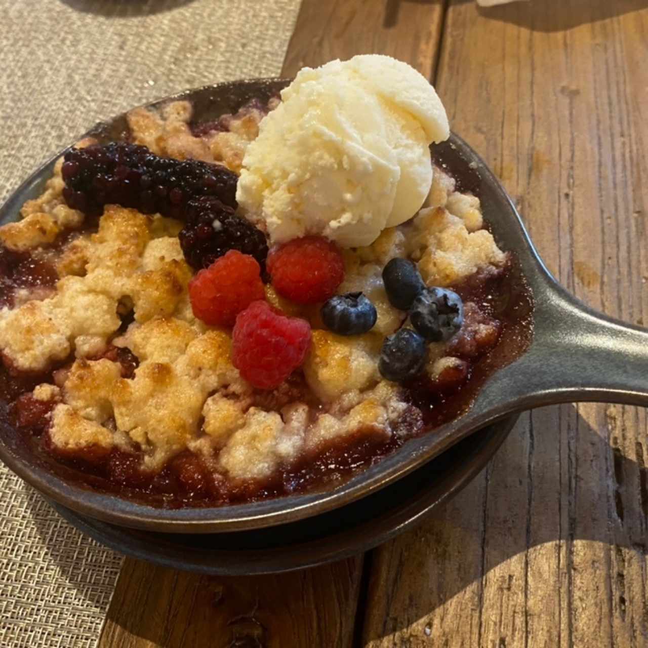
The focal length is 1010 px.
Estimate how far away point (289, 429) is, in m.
0.263
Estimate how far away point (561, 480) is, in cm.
30.6
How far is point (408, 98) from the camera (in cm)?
28.3
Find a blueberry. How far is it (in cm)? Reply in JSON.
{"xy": [349, 314], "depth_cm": 26.7}
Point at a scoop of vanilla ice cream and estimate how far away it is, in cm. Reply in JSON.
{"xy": [343, 152], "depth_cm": 26.8}
